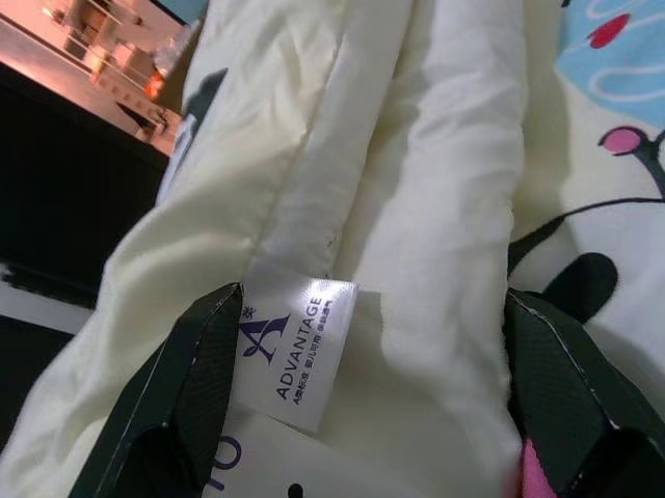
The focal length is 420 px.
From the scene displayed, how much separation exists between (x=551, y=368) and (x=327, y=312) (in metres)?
0.051

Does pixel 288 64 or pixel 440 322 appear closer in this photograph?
pixel 440 322

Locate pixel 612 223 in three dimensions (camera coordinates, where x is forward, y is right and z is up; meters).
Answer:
(0.106, 0.071, 0.005)

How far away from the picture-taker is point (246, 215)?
122 mm

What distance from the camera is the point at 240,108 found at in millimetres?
149

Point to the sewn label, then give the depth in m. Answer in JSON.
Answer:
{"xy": [297, 348], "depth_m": 0.104}

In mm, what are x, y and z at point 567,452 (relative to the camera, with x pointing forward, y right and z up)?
(75, 42, -38)

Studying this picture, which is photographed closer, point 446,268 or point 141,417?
point 141,417

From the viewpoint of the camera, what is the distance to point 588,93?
0.414 feet

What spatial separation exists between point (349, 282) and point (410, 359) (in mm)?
31

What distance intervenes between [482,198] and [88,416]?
11.3 centimetres

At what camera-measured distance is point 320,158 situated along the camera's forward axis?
128mm

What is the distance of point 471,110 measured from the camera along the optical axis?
12.0cm

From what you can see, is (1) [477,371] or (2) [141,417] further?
(1) [477,371]

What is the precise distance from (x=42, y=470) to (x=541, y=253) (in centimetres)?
14.2

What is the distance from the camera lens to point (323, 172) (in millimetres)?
127

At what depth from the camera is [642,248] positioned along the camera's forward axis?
0.311 ft

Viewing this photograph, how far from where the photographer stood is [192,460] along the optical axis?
0.249ft
